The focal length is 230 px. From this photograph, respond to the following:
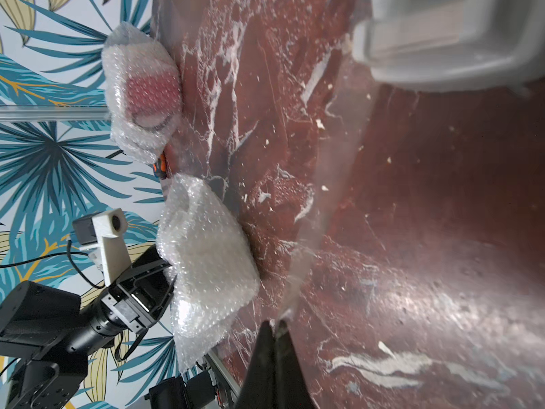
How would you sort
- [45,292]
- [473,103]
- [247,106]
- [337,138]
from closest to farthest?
[473,103], [337,138], [247,106], [45,292]

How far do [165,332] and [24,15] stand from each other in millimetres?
852

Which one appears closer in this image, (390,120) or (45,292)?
(390,120)

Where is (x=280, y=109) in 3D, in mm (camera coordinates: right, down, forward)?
(7, -71, 183)

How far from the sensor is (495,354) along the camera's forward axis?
9.9 centimetres

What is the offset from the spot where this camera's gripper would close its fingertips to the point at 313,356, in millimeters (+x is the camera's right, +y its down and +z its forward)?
(37, 80, 117)

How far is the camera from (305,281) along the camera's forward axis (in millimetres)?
201

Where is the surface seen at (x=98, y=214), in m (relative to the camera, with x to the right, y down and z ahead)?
(-0.217, 0.012, 0.287)

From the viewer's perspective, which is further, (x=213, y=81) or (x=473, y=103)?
(x=213, y=81)

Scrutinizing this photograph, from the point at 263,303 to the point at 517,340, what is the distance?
225 millimetres

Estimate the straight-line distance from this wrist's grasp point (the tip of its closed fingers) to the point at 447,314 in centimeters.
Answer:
8.5

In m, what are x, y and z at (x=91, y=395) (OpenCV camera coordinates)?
(-0.543, 0.533, 0.691)

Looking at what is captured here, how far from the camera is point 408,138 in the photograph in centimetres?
11.0

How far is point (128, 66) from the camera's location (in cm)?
31.6

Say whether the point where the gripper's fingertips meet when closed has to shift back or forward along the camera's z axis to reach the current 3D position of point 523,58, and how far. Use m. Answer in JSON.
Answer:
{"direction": "back", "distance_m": 0.035}

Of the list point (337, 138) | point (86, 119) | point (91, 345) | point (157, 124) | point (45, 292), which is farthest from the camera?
point (86, 119)

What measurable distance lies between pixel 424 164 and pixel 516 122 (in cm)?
3.2

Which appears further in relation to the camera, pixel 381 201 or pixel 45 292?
pixel 45 292

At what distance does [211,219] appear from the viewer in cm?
24.9

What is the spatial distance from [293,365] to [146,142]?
1.226 ft

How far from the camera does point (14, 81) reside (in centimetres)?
57.0

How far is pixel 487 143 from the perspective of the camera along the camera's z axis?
0.087 metres

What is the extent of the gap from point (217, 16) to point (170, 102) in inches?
7.04

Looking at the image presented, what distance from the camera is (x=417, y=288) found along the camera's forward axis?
0.121 meters

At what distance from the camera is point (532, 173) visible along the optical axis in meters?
0.079

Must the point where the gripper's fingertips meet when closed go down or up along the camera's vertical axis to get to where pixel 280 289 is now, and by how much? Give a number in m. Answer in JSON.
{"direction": "down", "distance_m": 0.033}
